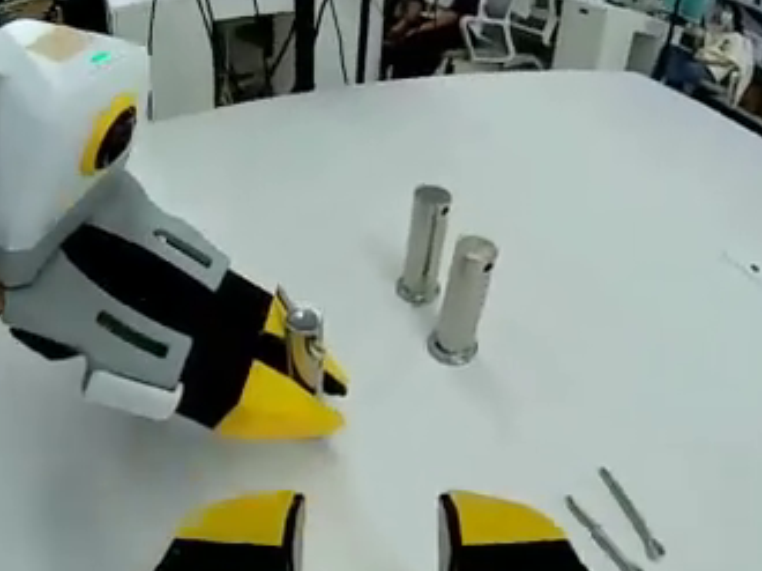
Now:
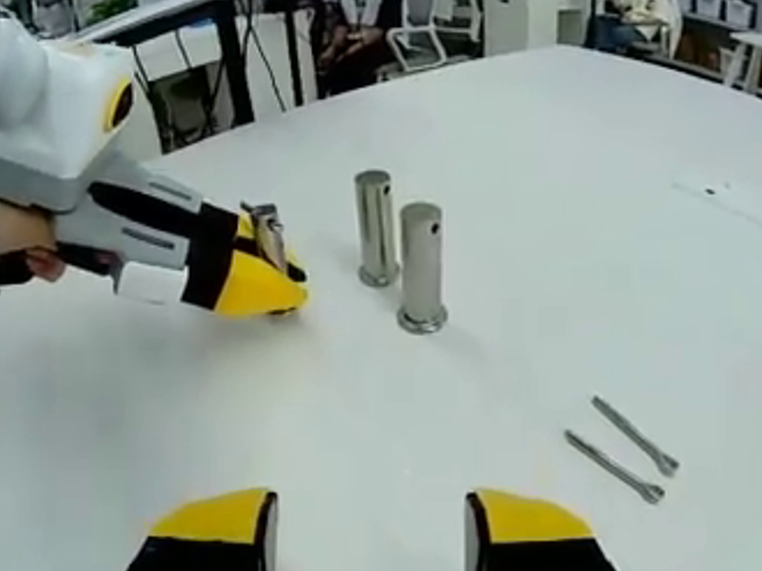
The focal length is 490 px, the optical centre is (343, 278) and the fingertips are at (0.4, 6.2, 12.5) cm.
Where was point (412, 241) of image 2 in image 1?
[461, 273]
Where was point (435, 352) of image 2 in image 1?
[458, 386]
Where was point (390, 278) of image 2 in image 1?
[427, 297]
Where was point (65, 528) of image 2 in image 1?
[67, 544]
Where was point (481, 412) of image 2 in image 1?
[492, 459]
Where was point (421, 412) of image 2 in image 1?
[434, 448]
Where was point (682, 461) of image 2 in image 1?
[668, 549]
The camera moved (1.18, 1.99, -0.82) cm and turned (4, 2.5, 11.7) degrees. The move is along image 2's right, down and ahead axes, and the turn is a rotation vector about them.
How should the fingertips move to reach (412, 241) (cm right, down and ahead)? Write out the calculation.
Match in image 1: (461, 273)
Lens distortion: small
With the camera's turn undone = (461, 273) rotated by (-4, -2.5, -11.7) degrees = (439, 285)
Parallax in y = 285 − 241 = 44 px
Pixels from centre = 285 − 278 = 7 px
Depth = (focal length × move down − pixels from centre × move ahead) / parallax = (490 × 1.99 − 7 × (-0.82)) / 44 = (975.1 − (-5.74)) / 44 = 980.84 / 44 = 22.3 cm
Right of the camera = (x − centre x) × depth / focal length = (412 − 343) × 22.3 / 490 = 3.1 cm
Down from the camera = (y − centre y) × depth / focal length = (241 − 278) × 22.3 / 490 = -1.7 cm
Offset = (right, down, depth) − fingertips = (3.1, -1.7, 22.3) − (0.4, 6.2, 12.5) = (2.7, -7.9, 9.8) cm
Would closing now pinch that exact spot? no
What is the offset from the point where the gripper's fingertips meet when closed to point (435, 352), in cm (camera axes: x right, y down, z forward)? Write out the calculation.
Match in image 1: (458, 386)
Lens distortion: small
With the camera's turn undone = (458, 386) rotated by (-4, -2.5, -11.7) degrees = (460, 397)
Parallax in y = 397 − 352 = 45 px
Pixels from centre = 397 − 278 = 119 px
Depth = (focal length × move down − pixels from centre × move ahead) / parallax = (490 × 1.99 − 119 × (-0.82)) / 45 = (975.1 − (-97.58)) / 45 = 1072.68 / 45 = 23.8 cm
Right of the camera ≈ 4.6 cm
Down from the camera ≈ 3.7 cm
Offset = (right, down, depth) − fingertips = (4.6, 3.7, 23.8) − (0.4, 6.2, 12.5) = (4.2, -2.5, 11.3) cm
Would closing now pinch that exact spot? no
